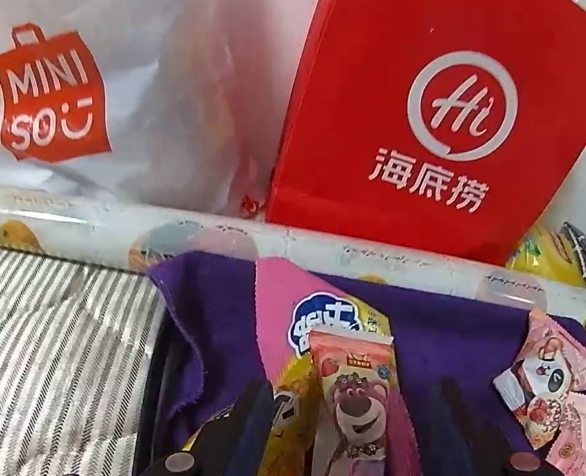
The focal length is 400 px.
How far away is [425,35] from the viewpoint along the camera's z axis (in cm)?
22.8

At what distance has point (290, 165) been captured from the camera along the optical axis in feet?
0.952

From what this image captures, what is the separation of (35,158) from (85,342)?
0.431 ft

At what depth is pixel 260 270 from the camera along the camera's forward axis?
0.212 m

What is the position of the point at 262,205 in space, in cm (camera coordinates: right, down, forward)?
(-2.8, -3.0, 36.1)

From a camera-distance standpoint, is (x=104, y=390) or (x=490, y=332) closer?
(x=104, y=390)

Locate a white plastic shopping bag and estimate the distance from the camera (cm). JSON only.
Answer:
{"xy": [55, 50], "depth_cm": 18.8}

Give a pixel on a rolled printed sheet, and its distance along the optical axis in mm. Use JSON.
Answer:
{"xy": [113, 230], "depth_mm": 234}

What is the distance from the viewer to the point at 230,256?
0.239 m

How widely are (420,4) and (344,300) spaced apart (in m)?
0.193

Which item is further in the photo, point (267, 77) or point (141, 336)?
point (267, 77)

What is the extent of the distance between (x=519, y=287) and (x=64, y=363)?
13.03 inches

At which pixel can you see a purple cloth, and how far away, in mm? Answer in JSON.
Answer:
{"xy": [456, 352], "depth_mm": 255}

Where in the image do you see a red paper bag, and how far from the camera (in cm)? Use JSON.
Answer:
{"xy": [442, 93], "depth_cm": 25.1}

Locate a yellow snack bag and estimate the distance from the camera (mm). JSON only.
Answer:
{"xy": [281, 475], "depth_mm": 126}

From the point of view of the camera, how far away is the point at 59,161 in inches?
9.13

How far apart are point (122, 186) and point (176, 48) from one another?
0.096m

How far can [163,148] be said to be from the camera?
0.246 meters

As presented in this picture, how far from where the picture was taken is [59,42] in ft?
0.606

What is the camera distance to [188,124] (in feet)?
0.816

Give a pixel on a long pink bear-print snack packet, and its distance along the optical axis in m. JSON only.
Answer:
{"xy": [339, 456], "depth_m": 0.121}

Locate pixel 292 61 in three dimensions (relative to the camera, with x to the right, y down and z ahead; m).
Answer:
(-0.005, -0.162, 0.339)

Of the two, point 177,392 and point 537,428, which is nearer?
point 177,392
